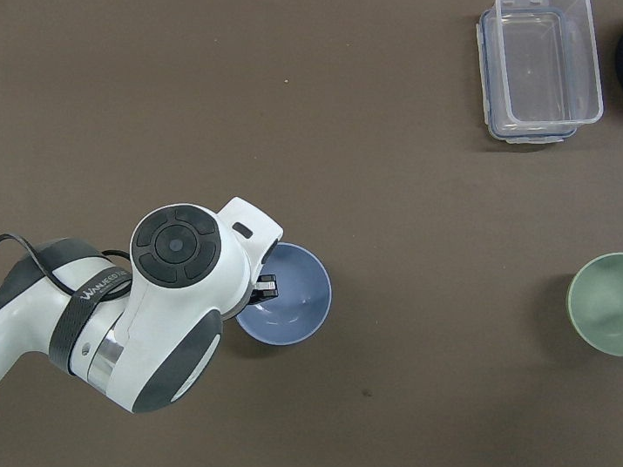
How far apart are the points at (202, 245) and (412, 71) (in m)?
0.572
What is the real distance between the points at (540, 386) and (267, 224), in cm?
50.1
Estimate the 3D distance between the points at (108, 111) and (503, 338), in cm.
65.7
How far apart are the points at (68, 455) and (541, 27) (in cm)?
92.0
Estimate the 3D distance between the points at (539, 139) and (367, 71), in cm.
27.0
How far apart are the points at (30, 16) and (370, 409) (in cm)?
76.1
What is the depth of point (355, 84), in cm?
88.6
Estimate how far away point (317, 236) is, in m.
0.858
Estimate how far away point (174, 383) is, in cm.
48.1
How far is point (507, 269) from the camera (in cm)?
85.1
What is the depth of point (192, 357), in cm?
48.5
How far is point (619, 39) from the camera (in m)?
0.875
